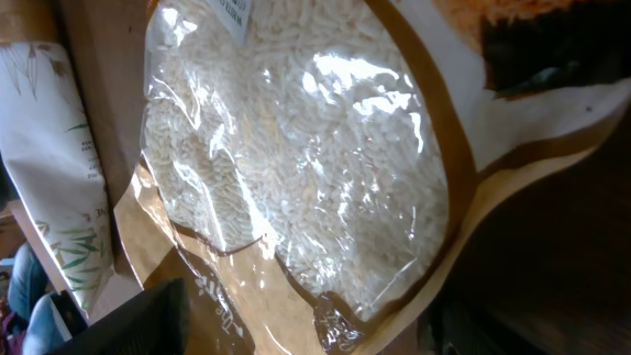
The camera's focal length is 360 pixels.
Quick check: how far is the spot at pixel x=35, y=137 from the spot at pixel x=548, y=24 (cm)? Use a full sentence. Taking depth into account, the spot at pixel x=35, y=137 and the spot at pixel x=548, y=24 are 28 centimetres apart.
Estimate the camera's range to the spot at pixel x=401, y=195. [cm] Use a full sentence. The distance between the lens and the spot at pixel x=401, y=195 is 8 centimetres.
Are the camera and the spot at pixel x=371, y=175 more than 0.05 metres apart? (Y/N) Y
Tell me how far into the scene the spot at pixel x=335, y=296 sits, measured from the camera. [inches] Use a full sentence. In this image, the depth of the spot at pixel x=335, y=296 is roughly 4 inches.
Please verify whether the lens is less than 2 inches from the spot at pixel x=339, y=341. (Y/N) N
